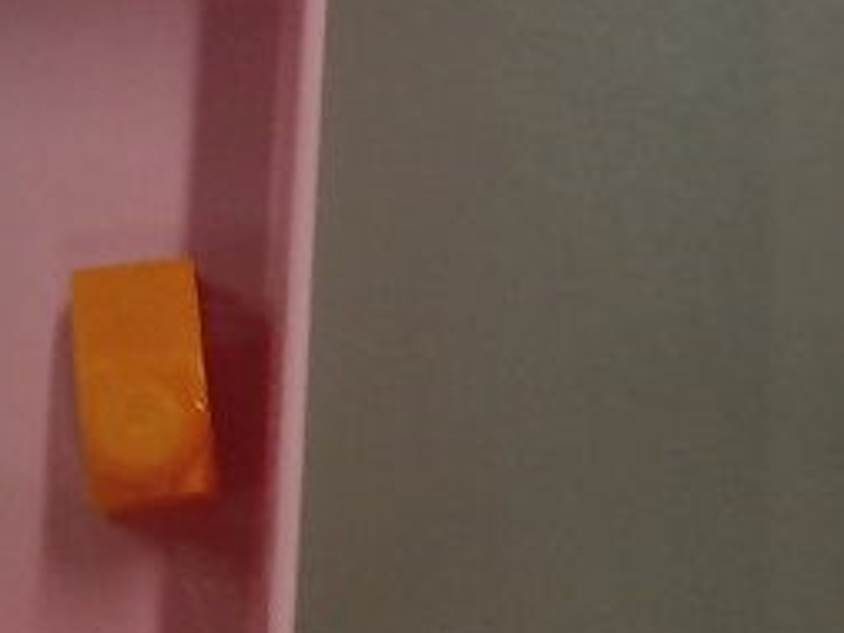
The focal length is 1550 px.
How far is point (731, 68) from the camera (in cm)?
43.6
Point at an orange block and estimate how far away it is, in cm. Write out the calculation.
Position in the image: (138, 309)
Edge pixels: (79, 394), (206, 380)
Size in the image = sqrt((206 - 79)^2 + (394 - 380)^2) = 128 px
Physical size ≈ 3.0 cm
Distance = focal length * physical size / size in the image = 1550 * 3.0 / 128 = 36.3 cm
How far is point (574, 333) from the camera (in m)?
0.420
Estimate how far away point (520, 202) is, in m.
0.425
